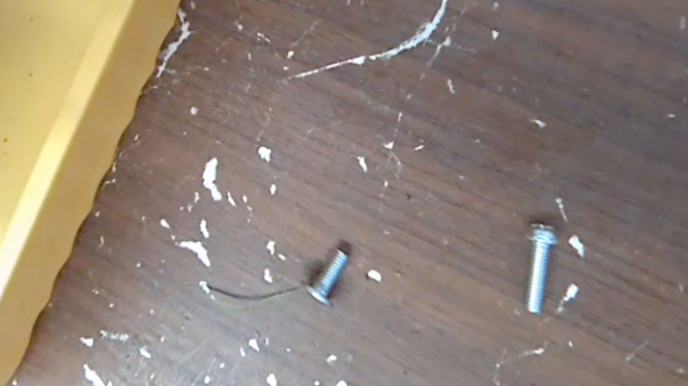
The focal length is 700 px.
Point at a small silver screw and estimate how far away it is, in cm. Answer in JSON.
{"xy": [538, 232], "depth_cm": 20.5}
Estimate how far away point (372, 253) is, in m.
0.22
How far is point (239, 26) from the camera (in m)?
0.23
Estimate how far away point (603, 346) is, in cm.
20.6
